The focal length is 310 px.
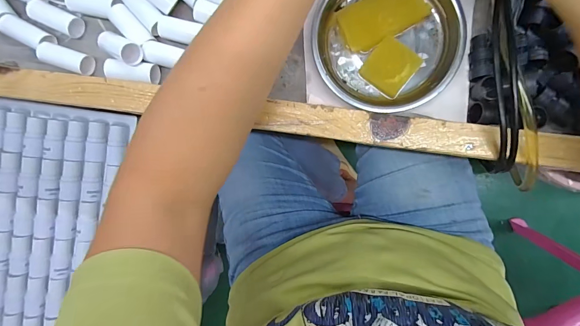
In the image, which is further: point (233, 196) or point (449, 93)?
point (233, 196)

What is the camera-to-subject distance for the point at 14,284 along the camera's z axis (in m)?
0.461

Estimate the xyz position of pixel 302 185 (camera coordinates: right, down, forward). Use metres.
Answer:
(0.019, 0.034, 0.483)

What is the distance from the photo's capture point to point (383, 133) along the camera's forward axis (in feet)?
0.914

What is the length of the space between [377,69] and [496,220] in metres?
0.864

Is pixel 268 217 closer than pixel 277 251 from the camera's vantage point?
No

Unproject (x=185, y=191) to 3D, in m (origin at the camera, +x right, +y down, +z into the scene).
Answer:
(-0.070, 0.019, 0.211)

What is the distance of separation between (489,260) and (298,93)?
0.307m

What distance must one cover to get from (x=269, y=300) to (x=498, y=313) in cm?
22.5

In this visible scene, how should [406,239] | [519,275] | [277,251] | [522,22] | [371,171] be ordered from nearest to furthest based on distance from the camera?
[522,22]
[406,239]
[277,251]
[371,171]
[519,275]

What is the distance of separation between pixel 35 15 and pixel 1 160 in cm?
25.7

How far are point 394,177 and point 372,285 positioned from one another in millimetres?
156

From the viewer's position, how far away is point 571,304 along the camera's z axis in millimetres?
560

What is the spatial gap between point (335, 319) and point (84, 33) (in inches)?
14.05

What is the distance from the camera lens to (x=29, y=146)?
447mm

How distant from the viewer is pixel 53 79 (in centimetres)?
29.7

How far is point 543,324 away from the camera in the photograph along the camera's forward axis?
557mm

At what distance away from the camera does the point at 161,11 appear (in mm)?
298

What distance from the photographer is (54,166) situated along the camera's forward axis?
448 mm

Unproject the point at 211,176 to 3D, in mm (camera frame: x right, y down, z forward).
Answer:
(-57, 10, 226)

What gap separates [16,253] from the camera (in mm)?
457

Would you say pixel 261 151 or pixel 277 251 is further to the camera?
pixel 261 151

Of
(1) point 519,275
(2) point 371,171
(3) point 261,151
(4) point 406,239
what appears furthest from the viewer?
(1) point 519,275
